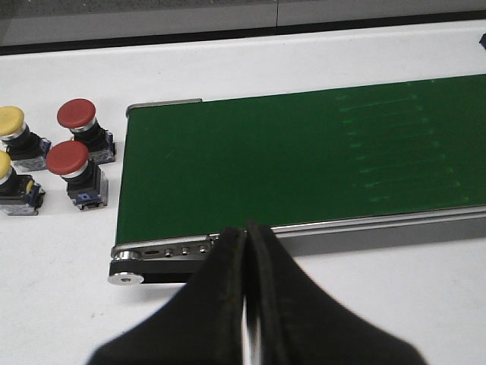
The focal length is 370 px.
Of the two candidates, the green conveyor belt at (392, 148) and the red button at (77, 113), the one nearest the TCP is the green conveyor belt.
